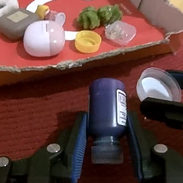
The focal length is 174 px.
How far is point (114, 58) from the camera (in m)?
0.171
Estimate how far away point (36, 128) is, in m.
0.136
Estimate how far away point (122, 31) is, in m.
0.221
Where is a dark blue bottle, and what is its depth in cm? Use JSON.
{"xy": [108, 105], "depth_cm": 10.9}
